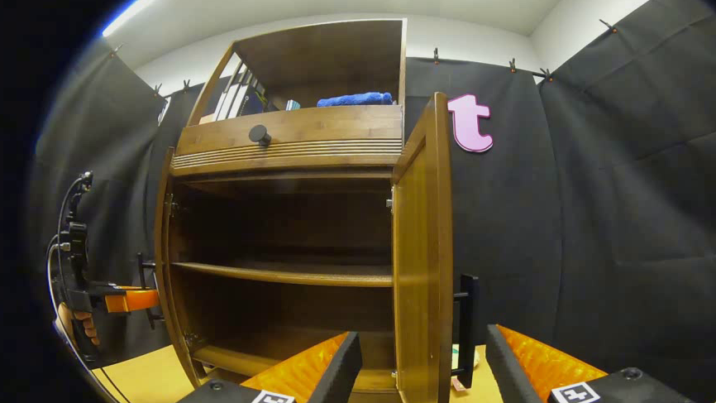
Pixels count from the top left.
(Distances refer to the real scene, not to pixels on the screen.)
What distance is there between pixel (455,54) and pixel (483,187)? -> Straight line: 170.3 cm.
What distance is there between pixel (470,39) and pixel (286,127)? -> Straight line: 234.6 cm.
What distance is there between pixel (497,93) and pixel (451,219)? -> Straight line: 119.1 cm.
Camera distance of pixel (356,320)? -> About 83.9 cm from the camera.
